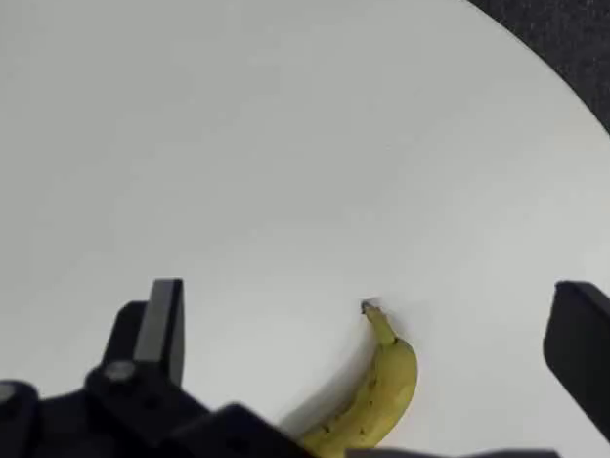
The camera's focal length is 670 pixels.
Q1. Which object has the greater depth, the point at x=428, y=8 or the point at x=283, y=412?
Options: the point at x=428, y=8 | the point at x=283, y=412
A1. the point at x=283, y=412

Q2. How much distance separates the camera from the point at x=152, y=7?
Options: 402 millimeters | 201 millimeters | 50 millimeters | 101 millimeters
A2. 402 millimeters

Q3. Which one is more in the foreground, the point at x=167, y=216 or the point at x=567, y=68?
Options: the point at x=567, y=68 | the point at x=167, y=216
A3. the point at x=167, y=216

